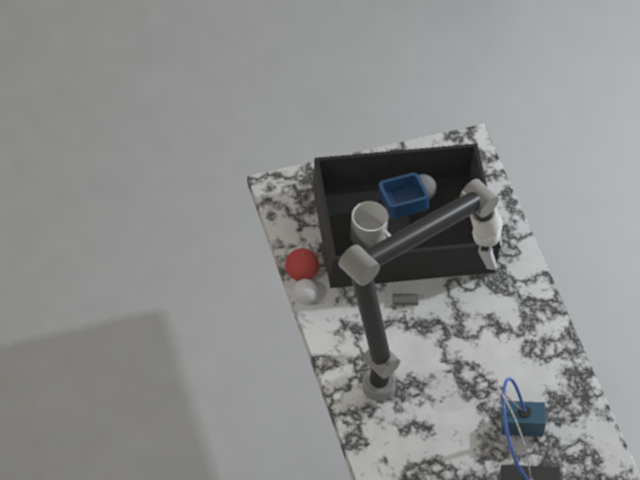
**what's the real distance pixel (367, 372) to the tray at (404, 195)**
0.48 m

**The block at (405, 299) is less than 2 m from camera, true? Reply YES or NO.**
NO

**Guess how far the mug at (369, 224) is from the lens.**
4.90 m

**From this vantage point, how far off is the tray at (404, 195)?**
4.86 m

